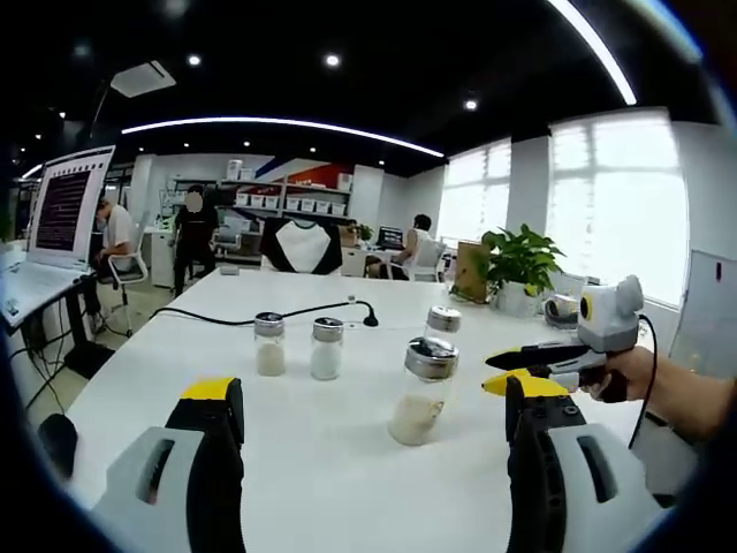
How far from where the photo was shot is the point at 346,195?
490.9cm

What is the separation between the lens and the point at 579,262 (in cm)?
174.7

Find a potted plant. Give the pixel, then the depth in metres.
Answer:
[518,259], 0.783 metres

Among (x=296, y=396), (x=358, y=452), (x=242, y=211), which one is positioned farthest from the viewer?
(x=242, y=211)

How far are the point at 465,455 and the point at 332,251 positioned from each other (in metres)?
1.225

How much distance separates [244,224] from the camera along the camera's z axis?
13.955 ft

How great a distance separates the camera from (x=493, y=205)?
297.5cm

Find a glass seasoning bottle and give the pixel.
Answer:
(422, 392)

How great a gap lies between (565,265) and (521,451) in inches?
103.49

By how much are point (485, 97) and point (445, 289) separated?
2561 millimetres

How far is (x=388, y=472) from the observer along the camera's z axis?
17.8 centimetres

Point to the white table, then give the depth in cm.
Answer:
(323,472), 16.7 cm

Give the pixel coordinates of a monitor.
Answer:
(69, 207)

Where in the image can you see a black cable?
(232, 323)

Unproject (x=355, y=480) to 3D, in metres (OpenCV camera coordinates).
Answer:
(-0.020, 0.193, 0.164)

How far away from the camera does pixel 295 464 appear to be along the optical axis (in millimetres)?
169

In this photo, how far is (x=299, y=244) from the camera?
48.85 inches

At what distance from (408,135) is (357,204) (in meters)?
1.826

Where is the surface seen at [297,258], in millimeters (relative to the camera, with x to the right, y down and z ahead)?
(-414, -80, 1214)

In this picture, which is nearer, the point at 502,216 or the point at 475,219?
the point at 502,216

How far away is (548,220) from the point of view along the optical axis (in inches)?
82.36

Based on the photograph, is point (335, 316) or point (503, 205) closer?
point (335, 316)
